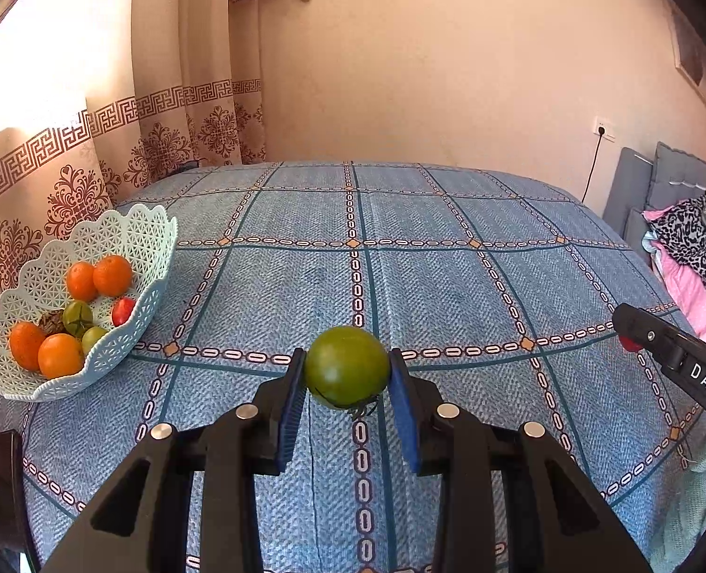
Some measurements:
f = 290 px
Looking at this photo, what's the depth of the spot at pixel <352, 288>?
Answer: Approx. 22.5 cm
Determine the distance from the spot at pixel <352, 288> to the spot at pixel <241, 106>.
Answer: Approx. 97.4 cm
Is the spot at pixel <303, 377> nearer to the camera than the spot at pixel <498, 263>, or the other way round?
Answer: The spot at pixel <303, 377>
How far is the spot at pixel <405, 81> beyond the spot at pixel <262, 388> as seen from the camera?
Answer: Approx. 75.5 cm
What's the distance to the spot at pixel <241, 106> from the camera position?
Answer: Approx. 83.6 cm
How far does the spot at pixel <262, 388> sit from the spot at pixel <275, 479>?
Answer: Approx. 6.6 cm
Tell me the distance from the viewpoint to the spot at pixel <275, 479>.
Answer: Approx. 11.6 cm
